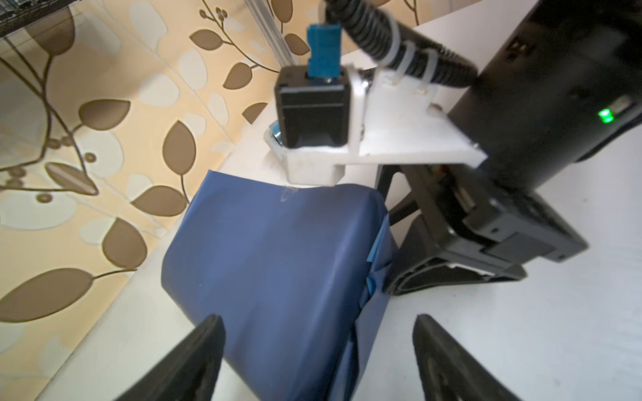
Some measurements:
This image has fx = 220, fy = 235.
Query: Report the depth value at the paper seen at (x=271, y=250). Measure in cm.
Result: About 18.2cm
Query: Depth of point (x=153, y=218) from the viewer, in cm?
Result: About 50.1cm
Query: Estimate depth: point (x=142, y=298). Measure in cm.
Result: About 38.9cm
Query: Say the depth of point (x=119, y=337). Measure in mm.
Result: About 358mm
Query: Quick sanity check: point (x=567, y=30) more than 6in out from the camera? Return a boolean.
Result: False
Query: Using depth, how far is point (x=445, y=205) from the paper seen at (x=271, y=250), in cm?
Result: About 12.9cm
